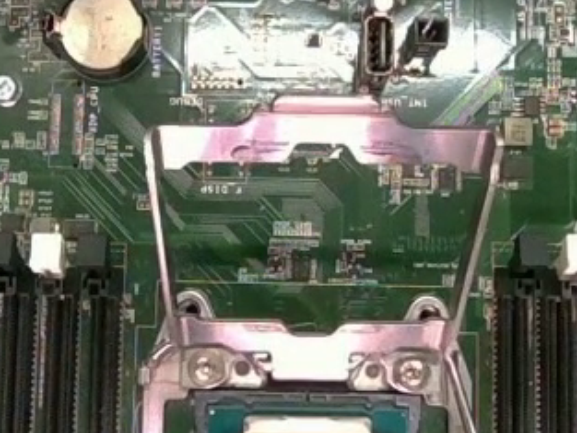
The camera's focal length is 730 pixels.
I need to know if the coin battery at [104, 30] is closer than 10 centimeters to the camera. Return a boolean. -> false
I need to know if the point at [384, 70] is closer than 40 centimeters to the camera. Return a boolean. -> true
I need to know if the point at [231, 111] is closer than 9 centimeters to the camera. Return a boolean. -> false
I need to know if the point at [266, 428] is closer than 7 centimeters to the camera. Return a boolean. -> false
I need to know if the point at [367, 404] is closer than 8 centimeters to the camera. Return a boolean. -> false
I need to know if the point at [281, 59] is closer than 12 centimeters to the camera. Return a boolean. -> false
